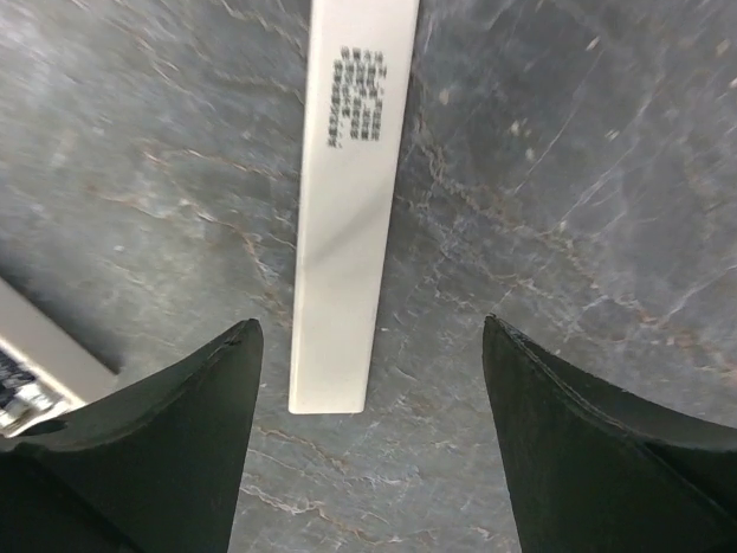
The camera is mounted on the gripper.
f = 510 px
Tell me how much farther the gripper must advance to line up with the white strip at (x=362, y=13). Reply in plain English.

Along the gripper's pointing direction, the white strip at (x=362, y=13) lies ahead of the fingertips by 6.1 centimetres.

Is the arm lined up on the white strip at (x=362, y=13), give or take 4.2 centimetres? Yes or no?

No

